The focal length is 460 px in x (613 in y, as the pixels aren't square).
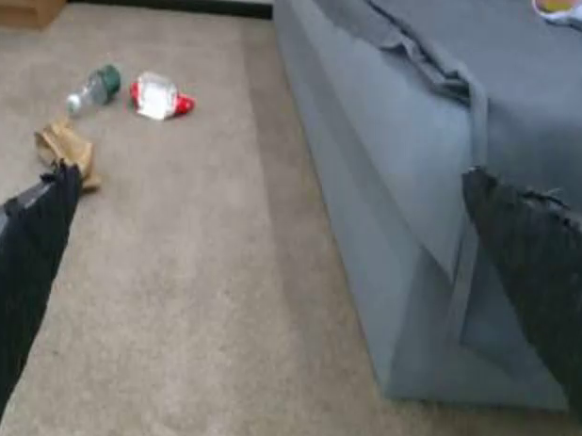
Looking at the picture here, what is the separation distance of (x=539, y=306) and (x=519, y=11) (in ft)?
2.618

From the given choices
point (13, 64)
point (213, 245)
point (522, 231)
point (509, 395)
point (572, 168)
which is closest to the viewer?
point (522, 231)

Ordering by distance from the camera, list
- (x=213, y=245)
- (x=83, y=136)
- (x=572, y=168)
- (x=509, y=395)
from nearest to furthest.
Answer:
(x=572, y=168) < (x=509, y=395) < (x=213, y=245) < (x=83, y=136)

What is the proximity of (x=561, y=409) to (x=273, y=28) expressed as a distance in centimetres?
136.2

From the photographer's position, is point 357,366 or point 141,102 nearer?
point 357,366

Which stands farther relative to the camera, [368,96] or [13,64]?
[13,64]

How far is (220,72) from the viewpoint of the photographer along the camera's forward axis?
1.352m

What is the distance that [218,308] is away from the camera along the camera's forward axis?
0.681m

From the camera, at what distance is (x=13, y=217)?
0.075 m

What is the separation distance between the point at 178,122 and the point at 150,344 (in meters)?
0.565

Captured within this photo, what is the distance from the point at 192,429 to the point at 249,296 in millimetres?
204

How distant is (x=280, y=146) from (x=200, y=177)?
227 mm

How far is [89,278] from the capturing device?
67.2 centimetres

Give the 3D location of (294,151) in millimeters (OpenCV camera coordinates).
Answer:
(5, -118, 1068)

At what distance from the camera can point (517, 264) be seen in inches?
4.36

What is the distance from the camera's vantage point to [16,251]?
0.074m

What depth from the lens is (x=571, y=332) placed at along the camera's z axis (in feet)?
0.319

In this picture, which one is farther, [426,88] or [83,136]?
[83,136]

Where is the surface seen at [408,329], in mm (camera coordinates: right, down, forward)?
(137, 99, 574)

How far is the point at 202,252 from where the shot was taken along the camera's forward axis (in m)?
0.762

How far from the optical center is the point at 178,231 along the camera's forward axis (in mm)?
791

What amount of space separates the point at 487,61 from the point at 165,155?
2.145 feet

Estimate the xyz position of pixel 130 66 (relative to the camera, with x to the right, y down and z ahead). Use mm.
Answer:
(-474, -336, 1286)
